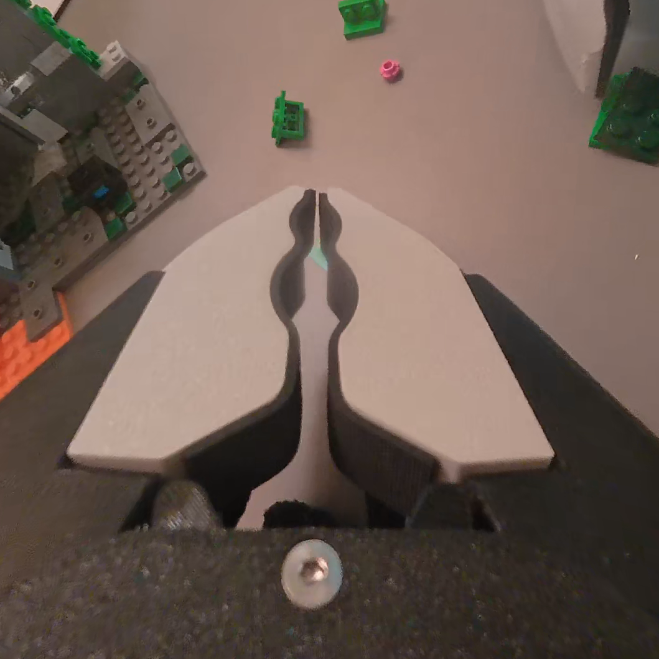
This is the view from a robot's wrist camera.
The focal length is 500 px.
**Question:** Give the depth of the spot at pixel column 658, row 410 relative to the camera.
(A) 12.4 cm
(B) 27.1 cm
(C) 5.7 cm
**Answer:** A

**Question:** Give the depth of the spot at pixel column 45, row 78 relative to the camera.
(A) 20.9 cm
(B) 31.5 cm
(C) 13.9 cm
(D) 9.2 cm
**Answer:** A

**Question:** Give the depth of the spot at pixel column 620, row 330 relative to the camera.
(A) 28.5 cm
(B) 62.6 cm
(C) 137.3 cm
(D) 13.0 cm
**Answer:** D

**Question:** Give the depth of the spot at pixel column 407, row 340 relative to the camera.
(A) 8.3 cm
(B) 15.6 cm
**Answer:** A

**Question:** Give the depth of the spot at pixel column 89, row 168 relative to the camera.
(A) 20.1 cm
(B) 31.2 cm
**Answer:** A

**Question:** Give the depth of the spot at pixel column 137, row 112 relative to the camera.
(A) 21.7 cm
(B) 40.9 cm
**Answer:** A

